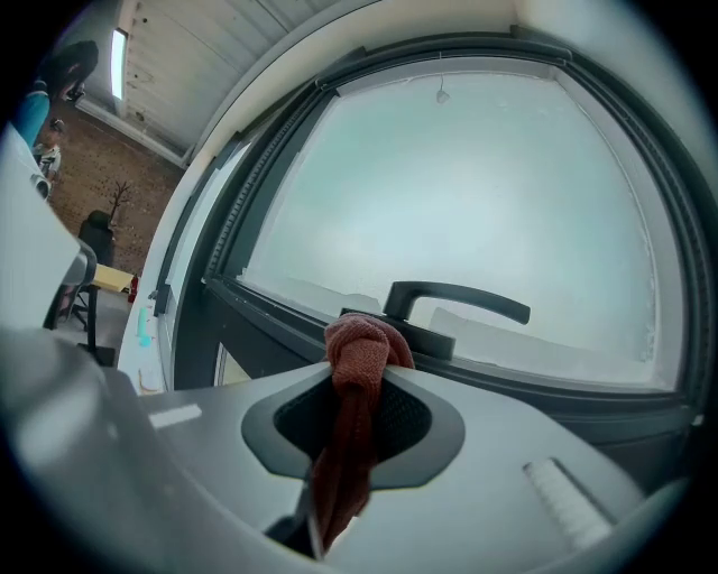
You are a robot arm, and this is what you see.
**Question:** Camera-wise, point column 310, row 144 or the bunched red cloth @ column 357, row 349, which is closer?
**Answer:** the bunched red cloth @ column 357, row 349

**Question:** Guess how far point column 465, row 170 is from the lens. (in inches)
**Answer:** 7.7 in

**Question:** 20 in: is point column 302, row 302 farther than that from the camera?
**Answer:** no

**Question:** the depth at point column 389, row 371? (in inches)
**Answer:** 3.3 in

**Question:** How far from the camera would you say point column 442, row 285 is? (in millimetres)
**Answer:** 142 mm

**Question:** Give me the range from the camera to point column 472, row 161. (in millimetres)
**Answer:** 192 mm

